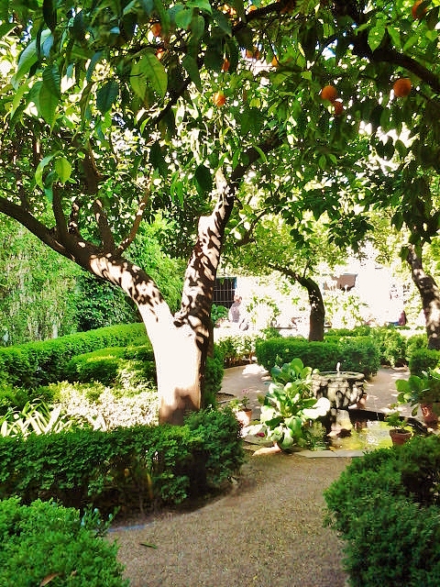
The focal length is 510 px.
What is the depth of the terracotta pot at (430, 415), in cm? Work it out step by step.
Opposite edges: (427, 404), (432, 427)
Actual size ~ 35.2 cm
Apparent size = sqrt((432 - 427)**2 + (427 - 404)**2) = 24 px
Depth = focal length * actual size / apparent size = 510 * 35.2 / 24 = 748.0 cm
